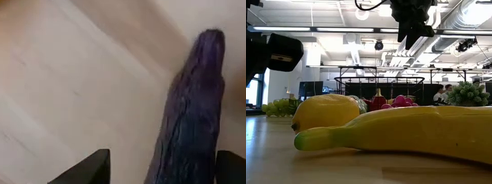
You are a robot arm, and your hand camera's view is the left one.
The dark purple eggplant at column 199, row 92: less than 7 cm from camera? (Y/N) N
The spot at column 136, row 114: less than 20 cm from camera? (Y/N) Y
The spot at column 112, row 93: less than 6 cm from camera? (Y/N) N
